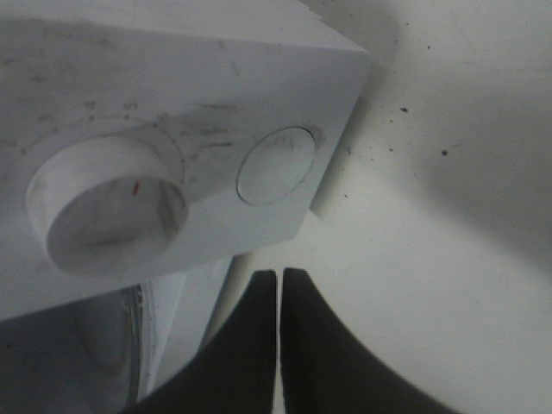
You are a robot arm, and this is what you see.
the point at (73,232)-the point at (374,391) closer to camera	The point at (374,391)
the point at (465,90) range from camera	14.6 centimetres
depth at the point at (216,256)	17.2 centimetres
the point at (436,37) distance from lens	15.1 centimetres
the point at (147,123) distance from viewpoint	11.6 centimetres
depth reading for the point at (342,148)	19.2 centimetres
